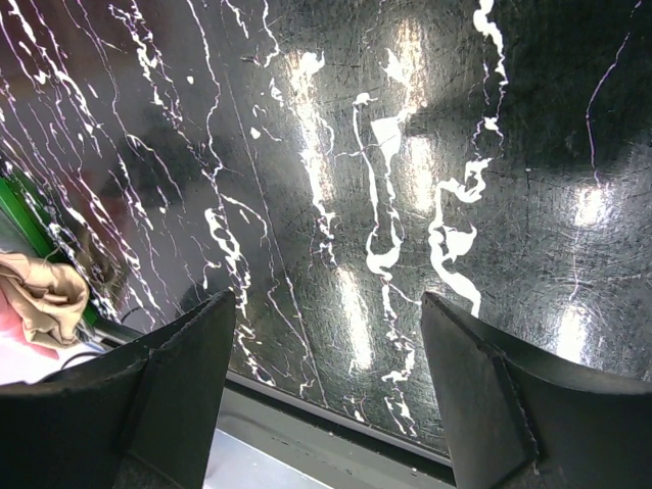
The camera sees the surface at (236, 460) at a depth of 61.2 centimeters.
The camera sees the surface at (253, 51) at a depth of 19.6 centimeters.
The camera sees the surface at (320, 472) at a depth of 45.2 centimeters.
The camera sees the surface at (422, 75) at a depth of 16.1 centimeters.
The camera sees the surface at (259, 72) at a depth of 20.1 centimeters.
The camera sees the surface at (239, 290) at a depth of 32.8 centimeters.
